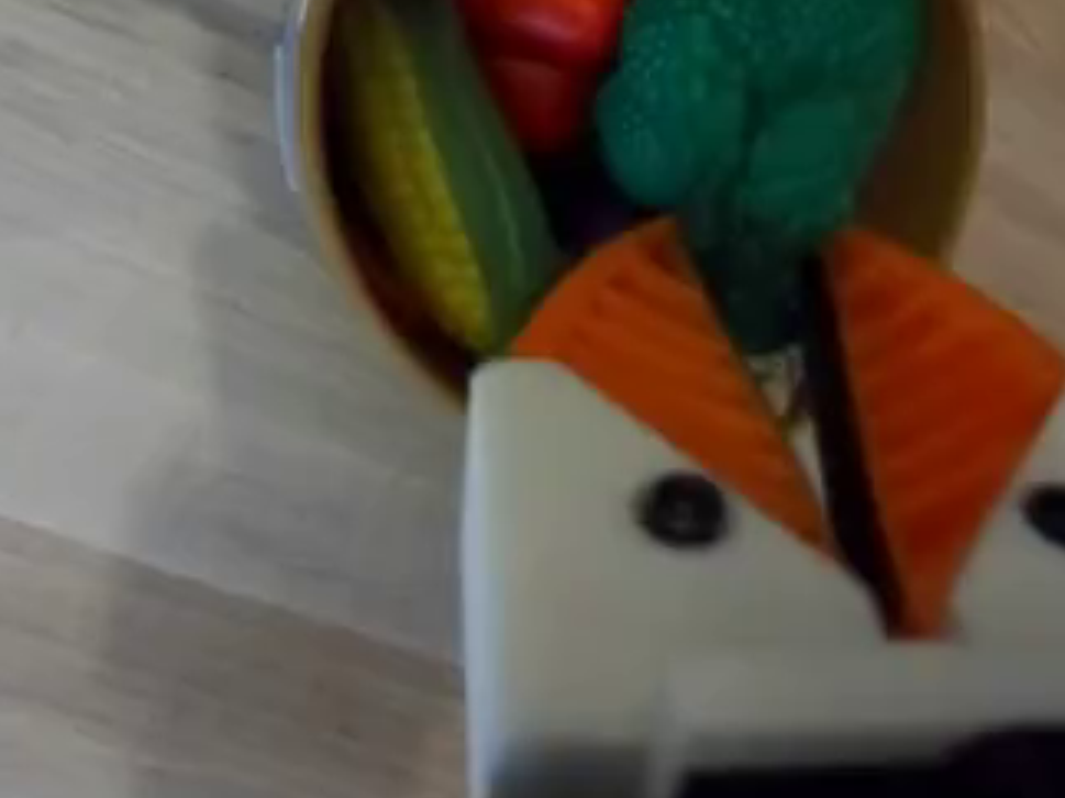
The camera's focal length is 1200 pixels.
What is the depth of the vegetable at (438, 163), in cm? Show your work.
Actual size ≈ 3.0 cm
Edge pixels: (368, 197), (505, 133)
Apparent size = √((505 − 368)² + (197 − 133)²) = 151 px
Distance from the camera = focal length × actual size / apparent size = 1200 × 3.0 / 151 = 23.8 cm
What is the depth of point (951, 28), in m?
0.245
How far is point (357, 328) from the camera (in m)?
0.314
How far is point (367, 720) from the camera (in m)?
0.322
